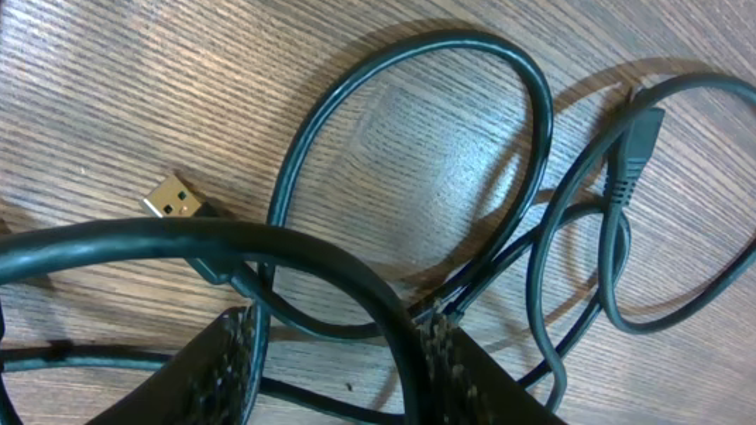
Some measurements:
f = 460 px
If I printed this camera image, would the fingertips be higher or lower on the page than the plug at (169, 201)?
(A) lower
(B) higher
(A) lower
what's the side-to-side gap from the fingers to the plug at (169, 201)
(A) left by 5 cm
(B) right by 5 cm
(A) left by 5 cm
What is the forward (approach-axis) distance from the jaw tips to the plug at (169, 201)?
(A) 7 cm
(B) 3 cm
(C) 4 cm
(C) 4 cm
